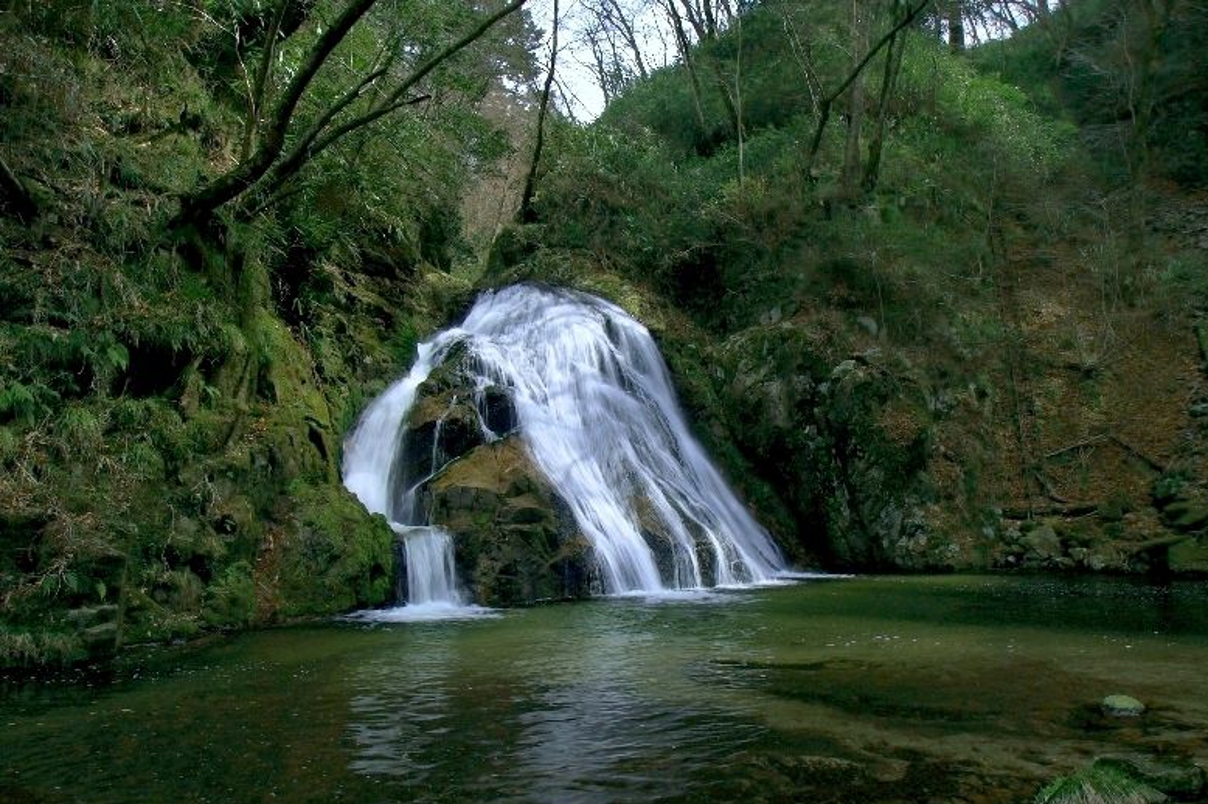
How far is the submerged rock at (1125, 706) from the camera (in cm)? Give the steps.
Edge pixels: (1100, 705), (1144, 705)
Actual size: about 26.1 cm
Size in pixels = 1144 - 1100 = 44 px
Focal length: about 810 px
Depth = focal length * actual size / size in pixels = 810 * 26.1 / 44 = 480.5 cm
